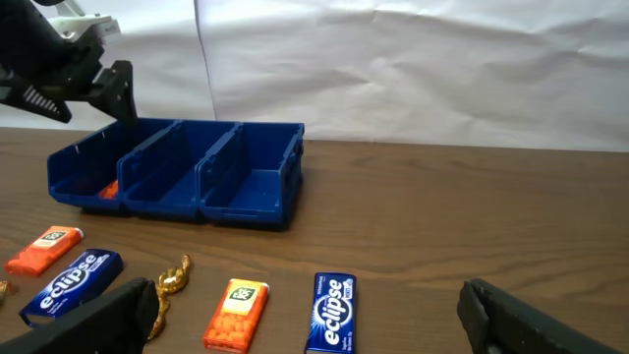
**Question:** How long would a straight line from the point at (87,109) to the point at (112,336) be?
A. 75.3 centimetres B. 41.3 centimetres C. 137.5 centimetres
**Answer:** A.

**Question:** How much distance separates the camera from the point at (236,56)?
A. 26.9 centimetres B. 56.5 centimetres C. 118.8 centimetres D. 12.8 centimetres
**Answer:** B.

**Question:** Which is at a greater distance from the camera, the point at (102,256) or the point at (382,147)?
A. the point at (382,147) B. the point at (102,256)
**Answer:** A.

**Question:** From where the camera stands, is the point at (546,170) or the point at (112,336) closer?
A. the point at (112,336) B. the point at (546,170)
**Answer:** A.

